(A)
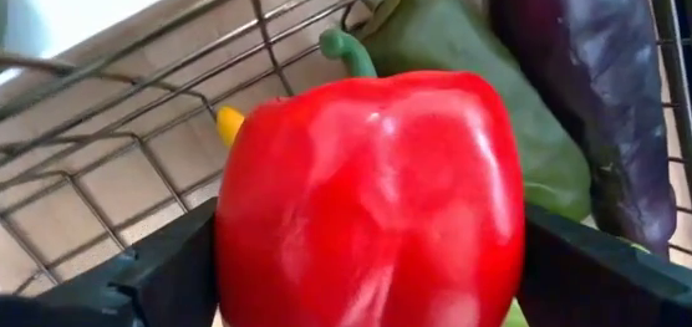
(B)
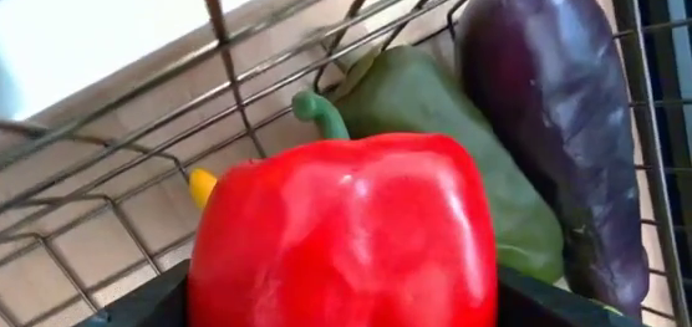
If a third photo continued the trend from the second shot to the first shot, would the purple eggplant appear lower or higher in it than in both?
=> Higher
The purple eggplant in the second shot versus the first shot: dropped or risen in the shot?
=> Dropped
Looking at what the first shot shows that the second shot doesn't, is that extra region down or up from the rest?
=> Down
